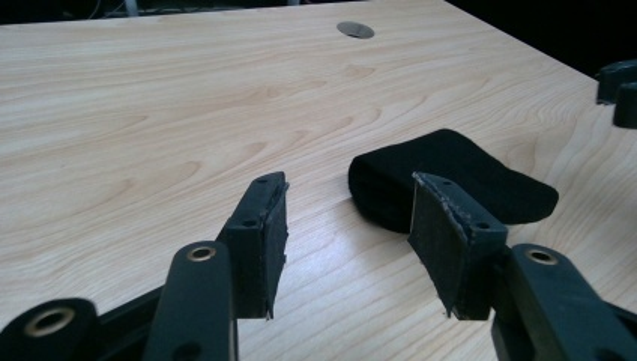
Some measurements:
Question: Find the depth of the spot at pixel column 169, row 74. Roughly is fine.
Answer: 0.29 m

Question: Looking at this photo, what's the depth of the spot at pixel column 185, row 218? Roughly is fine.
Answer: 0.19 m

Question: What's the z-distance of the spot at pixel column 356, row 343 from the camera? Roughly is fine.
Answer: 0.16 m

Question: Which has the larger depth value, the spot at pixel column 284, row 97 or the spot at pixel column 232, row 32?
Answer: The spot at pixel column 232, row 32

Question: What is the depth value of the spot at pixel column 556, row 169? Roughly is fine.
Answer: 0.28 m

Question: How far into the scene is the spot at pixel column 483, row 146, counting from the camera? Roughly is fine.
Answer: 0.29 m

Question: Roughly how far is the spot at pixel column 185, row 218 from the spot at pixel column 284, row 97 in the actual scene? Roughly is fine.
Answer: 0.15 m

